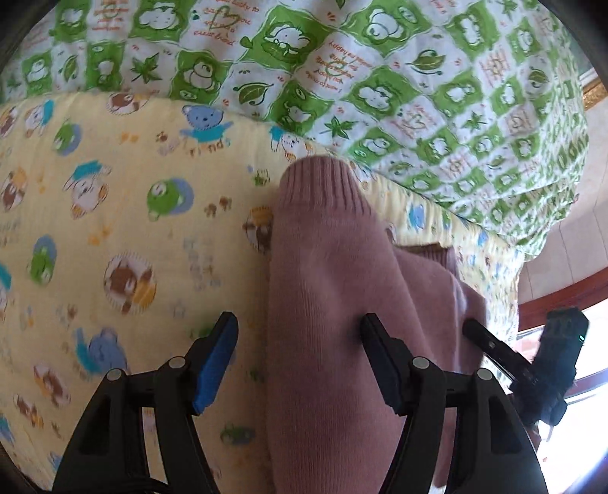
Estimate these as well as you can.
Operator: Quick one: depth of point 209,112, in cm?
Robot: 13.9
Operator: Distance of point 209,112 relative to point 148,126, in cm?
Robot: 4.8
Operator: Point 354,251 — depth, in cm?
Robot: 12.5
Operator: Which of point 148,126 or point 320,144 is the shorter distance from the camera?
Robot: point 148,126
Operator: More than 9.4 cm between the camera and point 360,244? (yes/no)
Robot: Yes.
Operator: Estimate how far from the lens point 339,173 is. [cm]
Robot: 13.7
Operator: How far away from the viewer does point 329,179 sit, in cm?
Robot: 13.4
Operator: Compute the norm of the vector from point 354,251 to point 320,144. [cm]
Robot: 11.5
